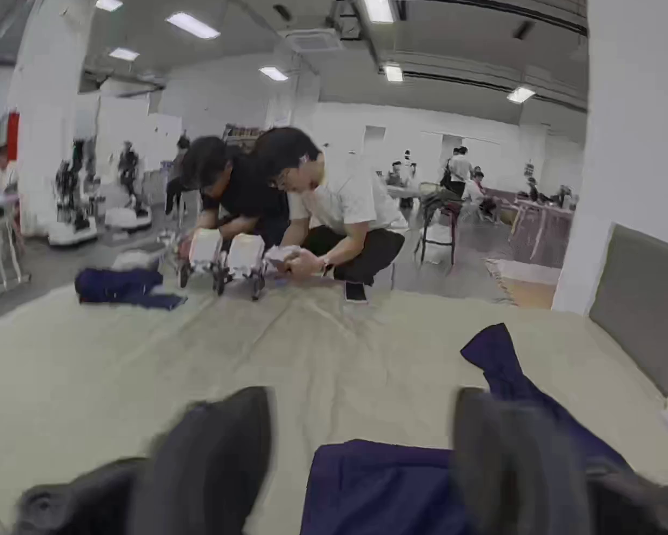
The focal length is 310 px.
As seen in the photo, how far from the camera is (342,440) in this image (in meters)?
0.466

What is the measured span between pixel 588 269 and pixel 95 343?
5.761 feet

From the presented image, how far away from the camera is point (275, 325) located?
829 mm

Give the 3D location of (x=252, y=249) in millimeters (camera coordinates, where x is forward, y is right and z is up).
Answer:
(993, -270, 60)

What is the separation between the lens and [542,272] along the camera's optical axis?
2.775m

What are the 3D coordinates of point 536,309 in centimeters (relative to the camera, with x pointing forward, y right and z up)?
(93.0, 71.8, -15.4)

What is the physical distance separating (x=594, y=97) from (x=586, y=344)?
44.70 inches

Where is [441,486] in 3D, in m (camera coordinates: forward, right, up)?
(0.353, 0.148, -0.318)

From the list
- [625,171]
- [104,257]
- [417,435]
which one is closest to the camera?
[417,435]

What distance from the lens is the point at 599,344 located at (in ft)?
2.247

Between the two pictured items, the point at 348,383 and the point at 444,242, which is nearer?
the point at 348,383

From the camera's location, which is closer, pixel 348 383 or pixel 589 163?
pixel 348 383

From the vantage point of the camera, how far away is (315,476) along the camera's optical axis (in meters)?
0.392

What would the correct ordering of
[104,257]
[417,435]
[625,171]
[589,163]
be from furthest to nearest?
[104,257], [589,163], [625,171], [417,435]

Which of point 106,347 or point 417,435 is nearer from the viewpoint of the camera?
point 417,435

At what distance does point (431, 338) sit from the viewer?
77.9 cm

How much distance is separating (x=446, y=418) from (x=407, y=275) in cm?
235.0

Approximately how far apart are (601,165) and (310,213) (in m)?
1.294

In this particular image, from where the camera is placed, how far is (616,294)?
743mm

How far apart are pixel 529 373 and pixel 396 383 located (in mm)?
332

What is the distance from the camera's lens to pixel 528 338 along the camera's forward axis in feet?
2.483

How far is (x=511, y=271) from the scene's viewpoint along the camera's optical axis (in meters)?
2.817

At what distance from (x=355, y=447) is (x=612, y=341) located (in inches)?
34.62
